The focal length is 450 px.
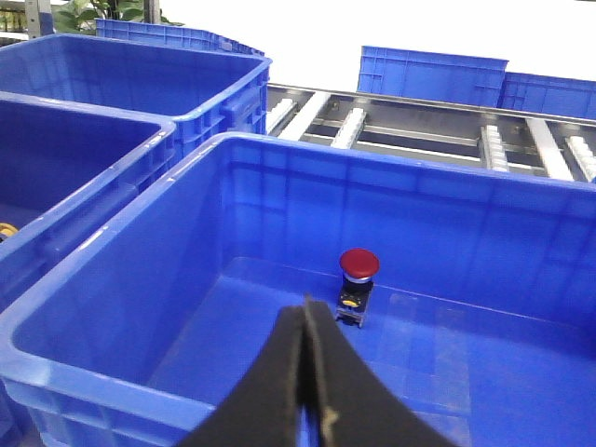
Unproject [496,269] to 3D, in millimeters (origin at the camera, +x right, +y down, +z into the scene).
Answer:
(188, 54, 442)

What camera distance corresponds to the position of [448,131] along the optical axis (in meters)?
1.087

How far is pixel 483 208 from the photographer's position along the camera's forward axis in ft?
1.362

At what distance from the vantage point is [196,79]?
2.551ft

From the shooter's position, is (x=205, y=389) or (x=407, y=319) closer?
(x=205, y=389)

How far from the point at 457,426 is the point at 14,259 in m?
0.334

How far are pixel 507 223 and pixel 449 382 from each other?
15.0cm

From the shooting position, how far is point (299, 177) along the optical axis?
45.3cm

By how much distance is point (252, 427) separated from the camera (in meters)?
0.066

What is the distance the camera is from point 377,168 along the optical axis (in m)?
0.424

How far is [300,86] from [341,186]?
75.4 centimetres

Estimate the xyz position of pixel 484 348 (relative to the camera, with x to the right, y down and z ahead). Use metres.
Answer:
(0.169, 0.124, 0.424)

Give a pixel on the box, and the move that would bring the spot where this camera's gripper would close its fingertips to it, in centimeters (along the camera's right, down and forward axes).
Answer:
(399, 163), offset (8.9, -7.8, 30.0)

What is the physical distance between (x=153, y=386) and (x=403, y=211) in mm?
269

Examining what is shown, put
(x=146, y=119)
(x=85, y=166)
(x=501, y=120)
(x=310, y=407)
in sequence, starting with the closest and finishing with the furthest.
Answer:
(x=310, y=407), (x=146, y=119), (x=85, y=166), (x=501, y=120)

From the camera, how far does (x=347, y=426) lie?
0.066 m

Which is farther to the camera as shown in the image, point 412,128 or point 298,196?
point 412,128

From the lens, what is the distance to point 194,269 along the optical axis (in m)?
0.434
